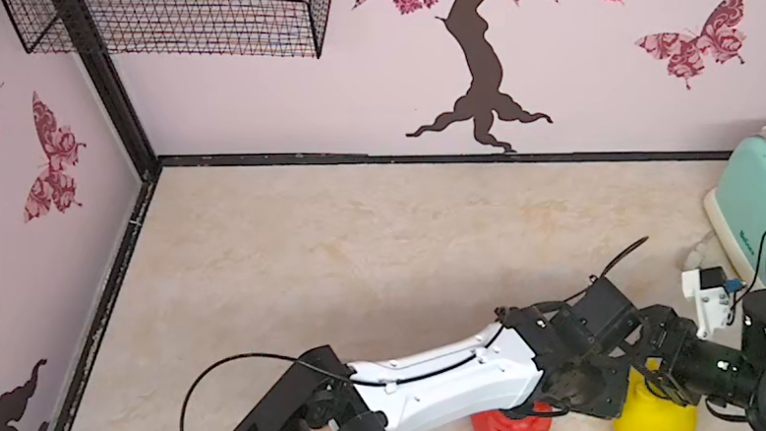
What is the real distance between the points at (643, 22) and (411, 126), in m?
0.421
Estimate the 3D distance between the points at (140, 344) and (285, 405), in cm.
59.3
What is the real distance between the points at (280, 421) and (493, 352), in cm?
18.4
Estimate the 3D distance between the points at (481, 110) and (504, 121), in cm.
4.7
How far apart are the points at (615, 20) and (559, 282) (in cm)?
41.0
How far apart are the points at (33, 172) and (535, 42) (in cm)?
74.6
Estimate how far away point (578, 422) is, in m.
0.933
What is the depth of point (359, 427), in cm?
48.5
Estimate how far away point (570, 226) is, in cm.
114.9
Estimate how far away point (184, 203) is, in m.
1.192
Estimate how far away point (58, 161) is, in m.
1.010
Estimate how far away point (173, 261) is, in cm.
110.2
